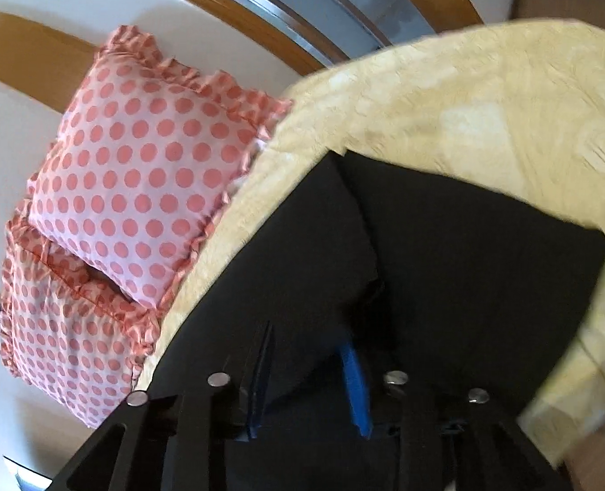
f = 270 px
From where the picture was taken, the pale yellow bedspread @ (x=485, y=102) is about 0.115 m away.
The camera is separated from the point at (x=376, y=433) by 0.060 m.
Seen from the camera, the point at (x=487, y=280) lies at a depth of 0.089 m.
The distance separating the pale yellow bedspread @ (x=485, y=102) and the point at (x=326, y=56) is roughly 2.173 m.
Looking through the camera, the point at (x=326, y=56) is about 1.773 m away.
Measured from the camera, the closer of the point at (x=180, y=80) and the point at (x=196, y=299) is the point at (x=196, y=299).
A straight line from the point at (x=376, y=433) to the point at (x=180, y=80) would be 0.531 m long.
